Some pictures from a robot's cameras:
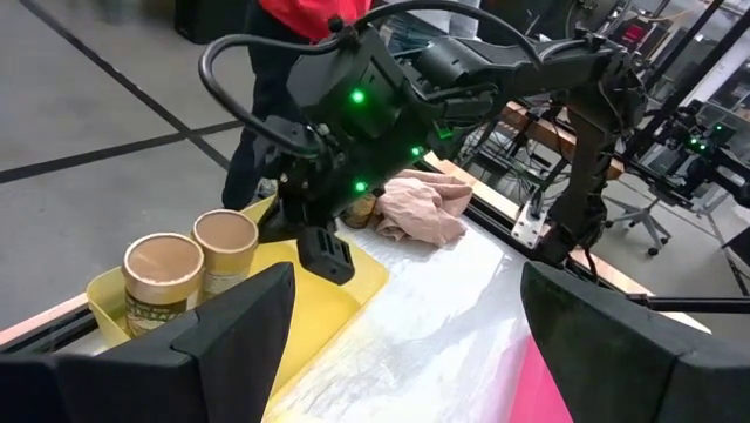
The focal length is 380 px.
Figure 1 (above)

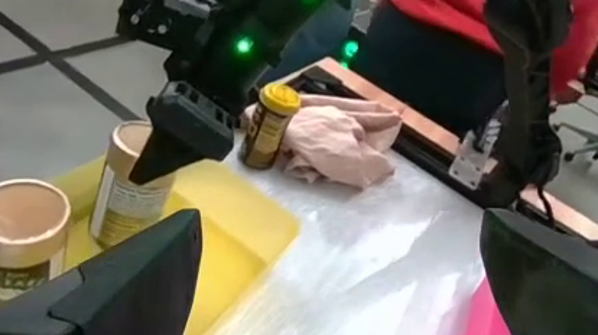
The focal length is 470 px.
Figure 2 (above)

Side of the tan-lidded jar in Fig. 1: left.
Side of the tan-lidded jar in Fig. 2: left.
